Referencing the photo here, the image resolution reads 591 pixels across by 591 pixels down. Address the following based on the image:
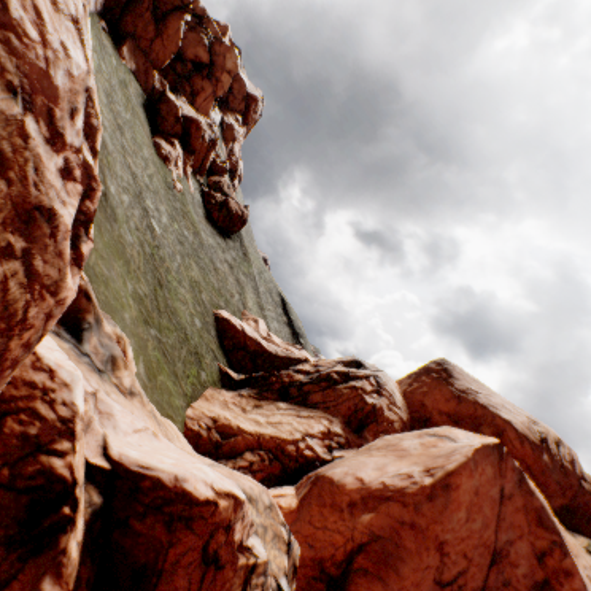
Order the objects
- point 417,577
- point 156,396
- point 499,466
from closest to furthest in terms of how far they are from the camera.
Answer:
point 417,577 → point 499,466 → point 156,396

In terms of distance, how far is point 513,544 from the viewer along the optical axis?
24559 mm

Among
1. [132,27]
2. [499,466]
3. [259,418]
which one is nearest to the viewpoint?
[499,466]

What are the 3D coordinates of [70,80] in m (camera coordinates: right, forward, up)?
(-1.91, 4.10, 1.82)

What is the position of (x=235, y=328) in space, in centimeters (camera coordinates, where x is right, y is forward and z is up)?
(-558, 4540, -288)

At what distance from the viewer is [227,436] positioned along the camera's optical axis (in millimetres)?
31146

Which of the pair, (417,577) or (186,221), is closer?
(417,577)

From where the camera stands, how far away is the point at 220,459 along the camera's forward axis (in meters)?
29.7

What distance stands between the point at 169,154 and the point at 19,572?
48614 millimetres

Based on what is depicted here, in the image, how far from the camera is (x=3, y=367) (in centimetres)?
388

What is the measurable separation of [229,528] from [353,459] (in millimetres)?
16081

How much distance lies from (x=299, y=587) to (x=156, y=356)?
1674 cm

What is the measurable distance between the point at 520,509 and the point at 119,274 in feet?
80.3

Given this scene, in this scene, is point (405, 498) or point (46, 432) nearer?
point (46, 432)

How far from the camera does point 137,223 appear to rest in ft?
119

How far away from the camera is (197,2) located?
65370mm

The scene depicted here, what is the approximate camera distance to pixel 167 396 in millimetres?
30508

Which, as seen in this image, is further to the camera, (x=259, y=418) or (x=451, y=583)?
(x=259, y=418)

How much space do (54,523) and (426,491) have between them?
16399 millimetres

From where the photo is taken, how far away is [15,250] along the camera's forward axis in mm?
3654

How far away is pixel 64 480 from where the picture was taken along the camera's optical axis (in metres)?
7.97

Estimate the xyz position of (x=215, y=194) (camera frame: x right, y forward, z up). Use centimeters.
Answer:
(-1002, 6079, 1230)

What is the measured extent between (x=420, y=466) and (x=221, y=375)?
20576 millimetres
